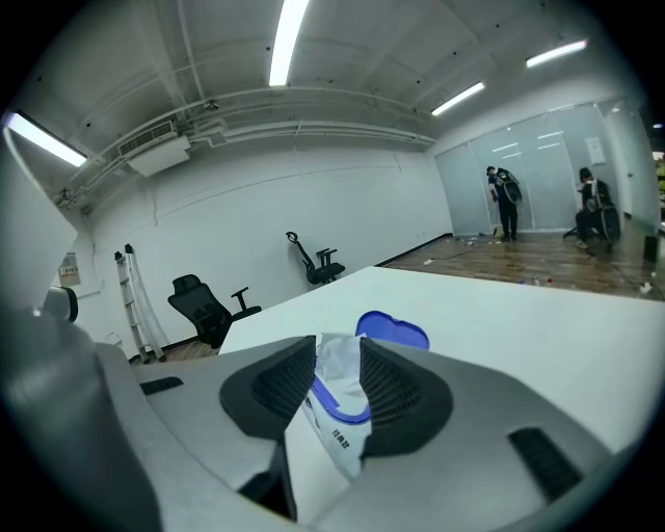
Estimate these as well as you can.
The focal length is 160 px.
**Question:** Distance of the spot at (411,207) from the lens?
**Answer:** 3.3 m or so.

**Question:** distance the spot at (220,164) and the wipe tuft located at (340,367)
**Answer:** approx 3.1 m

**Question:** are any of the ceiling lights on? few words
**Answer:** Yes, several are lit.

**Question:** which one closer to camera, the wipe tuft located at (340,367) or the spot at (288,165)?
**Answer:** That would be the wipe tuft located at (340,367).

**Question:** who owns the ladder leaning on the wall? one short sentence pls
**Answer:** Can't tell who owns the ladder from a photo.

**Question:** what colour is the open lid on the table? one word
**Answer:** Blue

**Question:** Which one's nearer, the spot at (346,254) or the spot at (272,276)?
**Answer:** The spot at (272,276) is in front.

